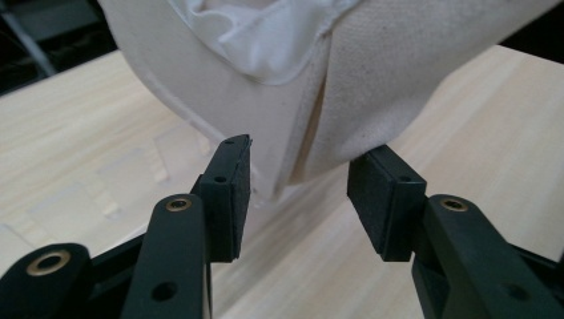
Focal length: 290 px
Estimate depth: the spot at (459,189). (Unit: centimeters) Round it. Reply in plain English. Maybe 24 centimeters.
How far is the spot at (546,282) located from the spot at (459,189), in centimeters? Round it. Reply in plain English. About 19 centimeters.
How far is the spot at (43,278) to the spot at (131,76), in centimeters? Round it. Reply in plain English. About 36 centimeters apart.
Which one is closer to the lens, the spot at (394,286) or the spot at (162,205), in this image? Reply in plain English. The nearer one is the spot at (162,205).
